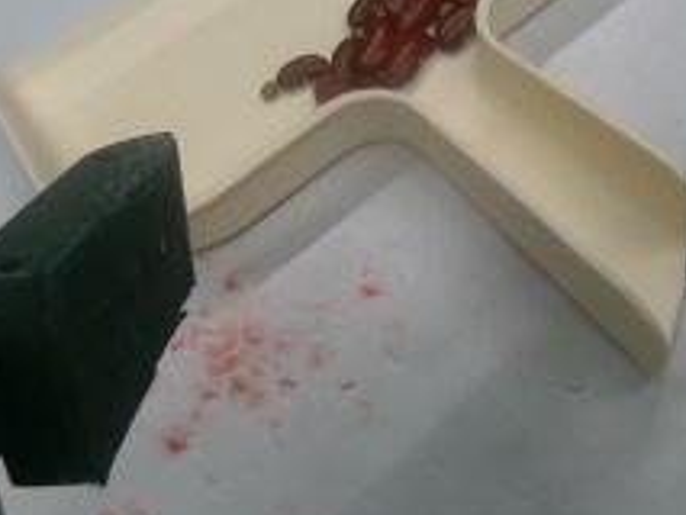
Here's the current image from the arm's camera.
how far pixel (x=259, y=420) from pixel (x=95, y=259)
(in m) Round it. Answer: about 0.08 m
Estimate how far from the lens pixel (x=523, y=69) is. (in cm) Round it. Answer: about 15 cm
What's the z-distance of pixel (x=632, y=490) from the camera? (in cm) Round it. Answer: about 12 cm
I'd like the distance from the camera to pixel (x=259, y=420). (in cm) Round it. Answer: about 15 cm
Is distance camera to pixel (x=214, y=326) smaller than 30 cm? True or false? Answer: true
